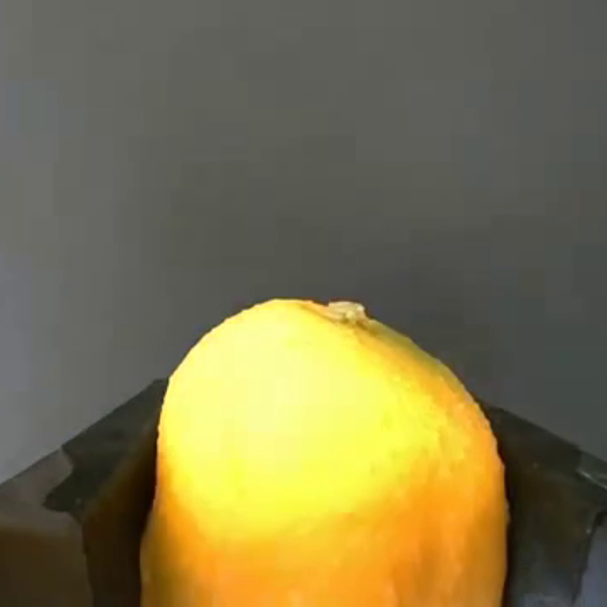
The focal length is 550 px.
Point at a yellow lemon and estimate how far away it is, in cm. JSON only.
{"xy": [333, 496], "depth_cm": 6.3}
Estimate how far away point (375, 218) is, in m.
0.175
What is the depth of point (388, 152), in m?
0.170
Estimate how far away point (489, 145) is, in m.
0.168
